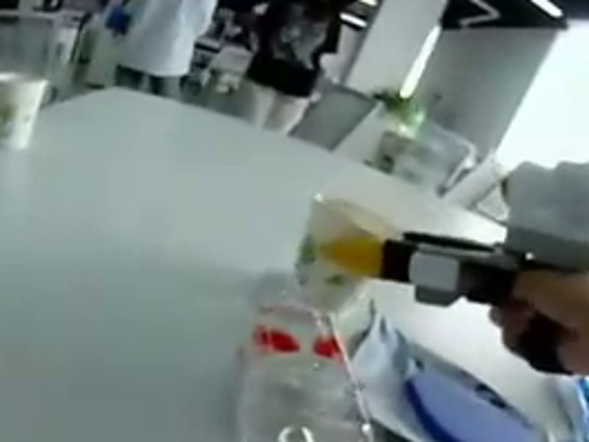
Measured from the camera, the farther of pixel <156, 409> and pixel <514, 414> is pixel <514, 414>.
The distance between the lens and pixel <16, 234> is 0.31 m.
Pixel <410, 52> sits 5.46 m from the camera.
